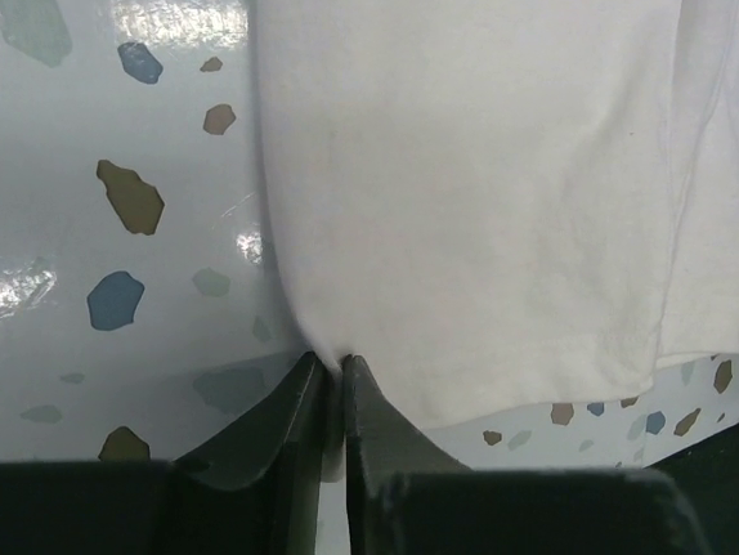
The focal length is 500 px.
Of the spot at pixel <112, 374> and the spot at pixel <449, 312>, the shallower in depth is the spot at pixel <112, 374>.
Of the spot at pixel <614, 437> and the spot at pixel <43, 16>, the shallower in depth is the spot at pixel <43, 16>.
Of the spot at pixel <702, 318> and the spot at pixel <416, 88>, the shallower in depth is the spot at pixel <416, 88>.
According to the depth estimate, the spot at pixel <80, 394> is 4.9 inches from the camera.
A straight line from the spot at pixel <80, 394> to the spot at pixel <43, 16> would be 3.4 inches long.
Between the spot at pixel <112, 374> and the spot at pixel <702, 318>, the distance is 9.1 inches.
